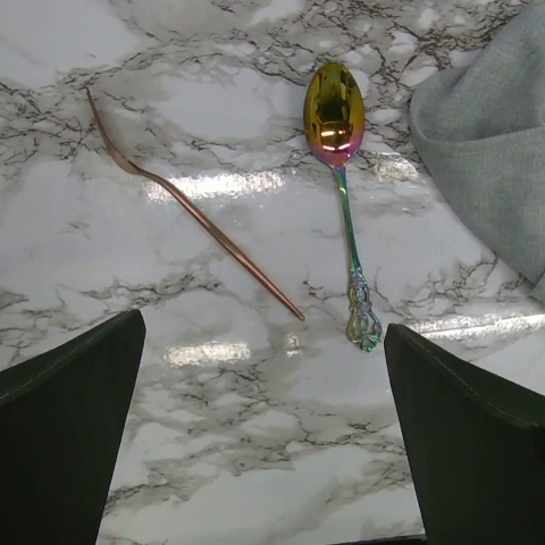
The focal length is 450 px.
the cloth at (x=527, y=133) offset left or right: Right by 16.6 cm.
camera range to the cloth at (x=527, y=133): 28.3 cm.
